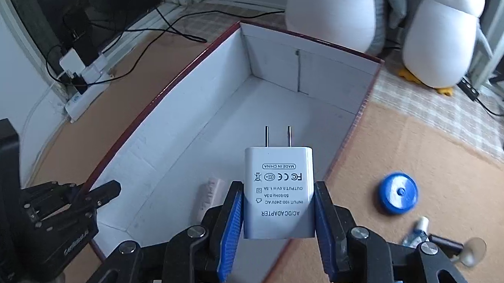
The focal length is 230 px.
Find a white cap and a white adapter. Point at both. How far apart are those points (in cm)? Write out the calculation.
White cap: pixel (422, 222), depth: about 21.0 cm
White adapter: pixel (279, 174), depth: about 11.2 cm
Gap across the image: about 18.3 cm
Depth gap = 21.0 - 11.2 = 9.8 cm
Distance = sqrt(gap across the image^2 + depth gap^2) = sqrt(18.3^2 + 9.8^2) = 20.8 cm
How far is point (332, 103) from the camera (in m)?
0.32
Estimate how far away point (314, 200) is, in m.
0.11
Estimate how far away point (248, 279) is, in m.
0.20
